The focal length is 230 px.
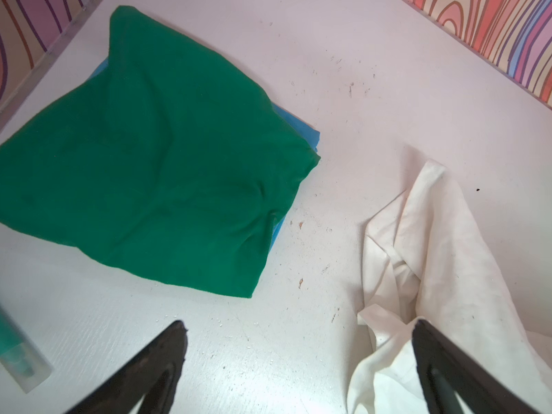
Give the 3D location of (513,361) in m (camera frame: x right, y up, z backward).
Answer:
(0.230, -0.140, -0.204)

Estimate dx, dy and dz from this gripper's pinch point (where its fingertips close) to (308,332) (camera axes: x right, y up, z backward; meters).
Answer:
(0.029, -0.085, -0.172)

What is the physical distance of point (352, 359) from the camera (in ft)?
0.884

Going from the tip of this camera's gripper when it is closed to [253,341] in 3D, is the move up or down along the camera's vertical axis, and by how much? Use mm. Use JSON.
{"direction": "down", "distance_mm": 85}

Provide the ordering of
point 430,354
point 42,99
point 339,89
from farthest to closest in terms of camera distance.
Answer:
point 339,89, point 42,99, point 430,354

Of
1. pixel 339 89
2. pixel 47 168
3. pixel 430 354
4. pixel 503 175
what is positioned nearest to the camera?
pixel 430 354

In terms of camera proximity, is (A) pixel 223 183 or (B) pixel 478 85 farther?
(B) pixel 478 85

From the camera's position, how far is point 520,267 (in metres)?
0.336

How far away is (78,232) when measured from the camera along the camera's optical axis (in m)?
0.203

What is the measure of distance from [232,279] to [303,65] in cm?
27.7

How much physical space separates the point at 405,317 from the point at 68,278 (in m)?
0.372

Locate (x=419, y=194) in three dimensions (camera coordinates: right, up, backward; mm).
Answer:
(212, 17, -322)

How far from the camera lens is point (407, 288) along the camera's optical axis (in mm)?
295

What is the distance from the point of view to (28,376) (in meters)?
0.219

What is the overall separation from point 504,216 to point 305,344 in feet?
1.229

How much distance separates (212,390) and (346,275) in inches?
7.14

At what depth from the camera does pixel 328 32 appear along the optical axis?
335 millimetres

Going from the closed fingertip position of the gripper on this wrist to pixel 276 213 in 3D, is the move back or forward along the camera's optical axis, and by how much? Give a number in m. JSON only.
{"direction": "forward", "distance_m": 0.154}

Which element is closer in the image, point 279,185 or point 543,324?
point 279,185

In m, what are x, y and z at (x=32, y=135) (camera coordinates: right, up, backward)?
(-0.186, 0.051, -0.198)

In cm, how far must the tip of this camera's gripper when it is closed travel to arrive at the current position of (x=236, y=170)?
16.3

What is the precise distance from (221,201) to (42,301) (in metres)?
0.180

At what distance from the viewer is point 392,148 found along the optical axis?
32.5cm

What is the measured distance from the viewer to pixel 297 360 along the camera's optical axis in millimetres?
260

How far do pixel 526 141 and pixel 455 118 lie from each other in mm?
167

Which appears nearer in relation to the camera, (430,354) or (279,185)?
(430,354)

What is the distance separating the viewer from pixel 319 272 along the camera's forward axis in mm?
278
